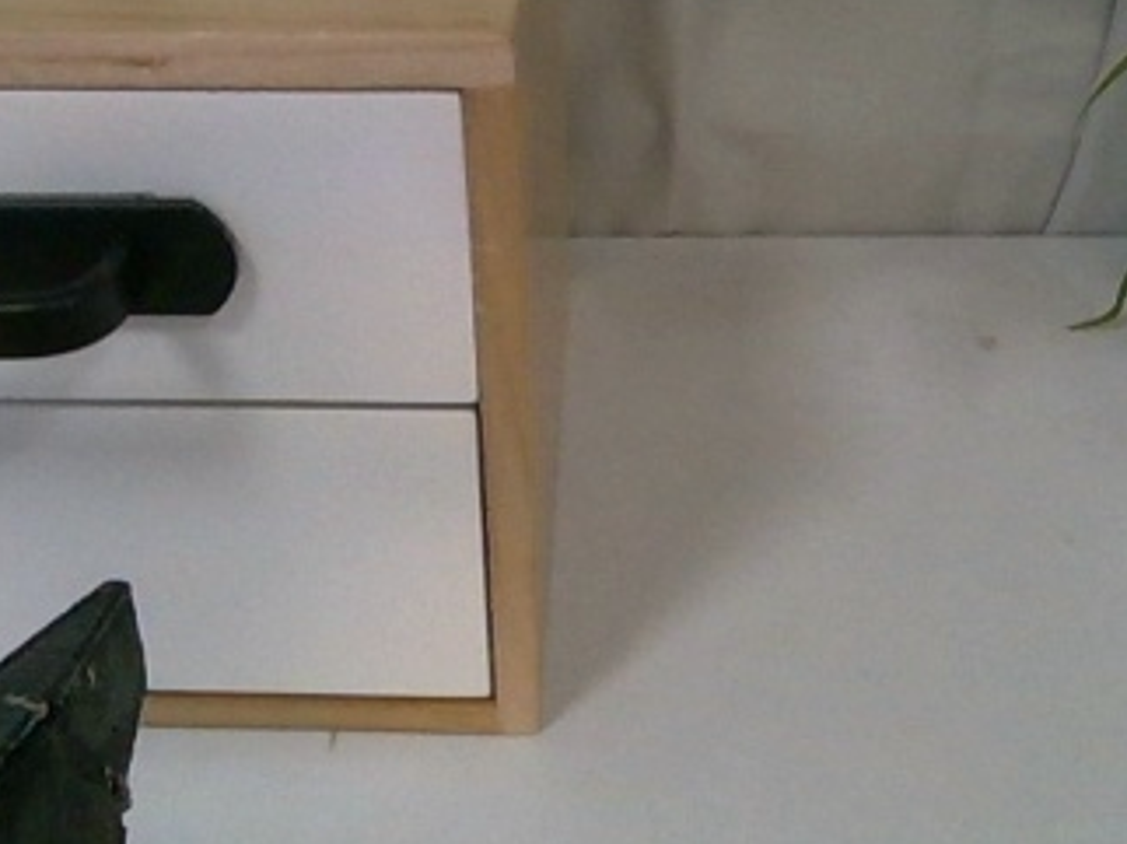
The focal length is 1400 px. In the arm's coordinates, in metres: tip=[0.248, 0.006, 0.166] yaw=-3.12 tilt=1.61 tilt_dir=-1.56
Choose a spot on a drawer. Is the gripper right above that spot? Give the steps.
Drawer: at (344, 201)
Going straight down, the gripper lands: below the picture
Error right in the picture ≈ -0.057 m
Error up in the picture ≈ 0.195 m
Picture right, in the arm's axes = (cos(yaw), sin(yaw)) = (cos(-3.12), sin(-3.12)) = (-1.000, -0.022)
Picture up, in the arm's axes = (-sin(yaw), cos(yaw)) = (0.022, -1.000)
Move = error right × picture right + error up × picture up = -0.057 × (-1.000, -0.022) + 0.195 × (0.022, -1.000) = (0.061, -0.194) m
New position = tip + move = (0.248, 0.006) + (0.061, -0.194) = (0.309, -0.188) m
Length of the move = √(0.061² + (-0.194)²) = 0.203 m
Lined up (within 0.02 m)? 0.203 ≥ 0.02, so no
